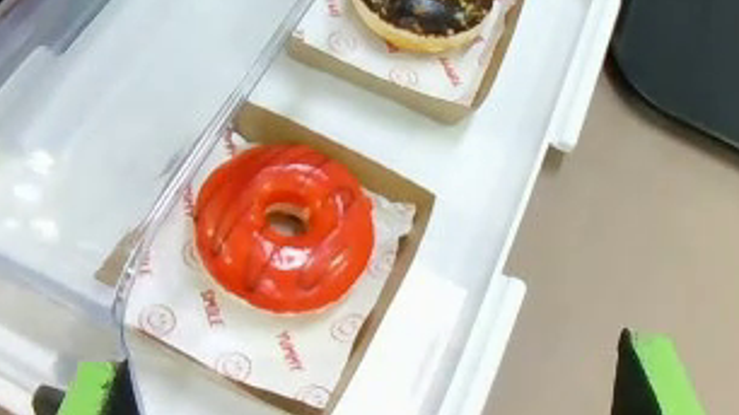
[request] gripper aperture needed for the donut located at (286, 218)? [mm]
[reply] About 88 millimeters.
